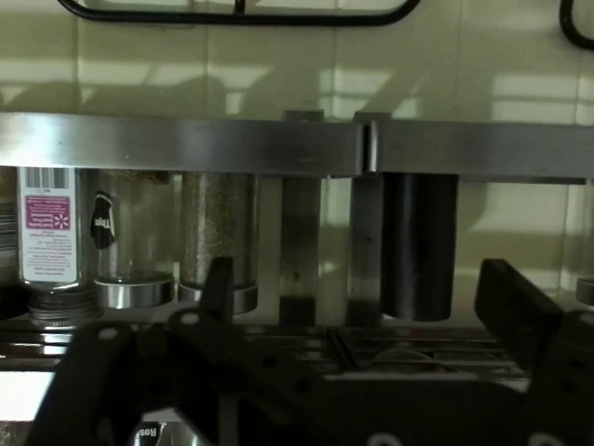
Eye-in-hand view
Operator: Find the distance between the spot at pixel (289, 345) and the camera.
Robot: ~28.6 cm
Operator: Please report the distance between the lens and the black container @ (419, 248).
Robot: ~24.8 cm
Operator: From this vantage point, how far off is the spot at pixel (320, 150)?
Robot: ~22.1 cm
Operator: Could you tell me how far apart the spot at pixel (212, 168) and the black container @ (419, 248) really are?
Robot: ~11.7 cm
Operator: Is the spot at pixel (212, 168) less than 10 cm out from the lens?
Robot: No
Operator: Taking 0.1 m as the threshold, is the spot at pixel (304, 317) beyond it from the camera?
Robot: Yes
